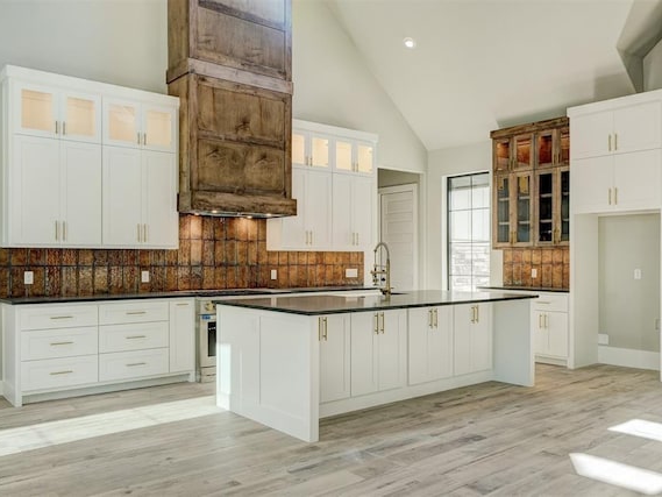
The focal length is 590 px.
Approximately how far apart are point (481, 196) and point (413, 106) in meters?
1.60

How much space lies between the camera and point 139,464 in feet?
11.4

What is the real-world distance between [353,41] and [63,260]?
4669 mm

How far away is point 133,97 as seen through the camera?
18.7ft

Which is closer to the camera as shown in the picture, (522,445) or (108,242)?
(522,445)

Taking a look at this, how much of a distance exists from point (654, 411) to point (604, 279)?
251 centimetres

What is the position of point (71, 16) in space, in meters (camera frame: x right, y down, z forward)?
(-2.50, -2.23, 5.73)

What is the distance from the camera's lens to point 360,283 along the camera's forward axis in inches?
316

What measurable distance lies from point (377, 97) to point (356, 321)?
15.3 ft

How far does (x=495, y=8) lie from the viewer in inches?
250

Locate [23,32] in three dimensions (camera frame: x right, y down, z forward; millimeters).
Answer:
(-2816, -1986, 5472)

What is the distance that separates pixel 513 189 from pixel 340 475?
493 cm

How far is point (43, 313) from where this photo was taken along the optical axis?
5.04 meters

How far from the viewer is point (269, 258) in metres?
7.14

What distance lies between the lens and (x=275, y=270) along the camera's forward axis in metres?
7.19

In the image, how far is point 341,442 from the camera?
3808 millimetres

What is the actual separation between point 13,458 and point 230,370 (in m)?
1.55

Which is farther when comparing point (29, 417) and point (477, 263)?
point (477, 263)

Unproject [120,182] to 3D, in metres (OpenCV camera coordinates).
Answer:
(-2.00, -0.63, 5.65)

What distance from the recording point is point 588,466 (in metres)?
3.36

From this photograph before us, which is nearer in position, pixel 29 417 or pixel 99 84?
pixel 29 417

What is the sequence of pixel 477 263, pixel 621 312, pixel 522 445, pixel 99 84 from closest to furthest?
pixel 522 445 → pixel 99 84 → pixel 621 312 → pixel 477 263

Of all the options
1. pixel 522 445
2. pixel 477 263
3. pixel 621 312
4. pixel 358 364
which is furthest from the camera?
pixel 477 263
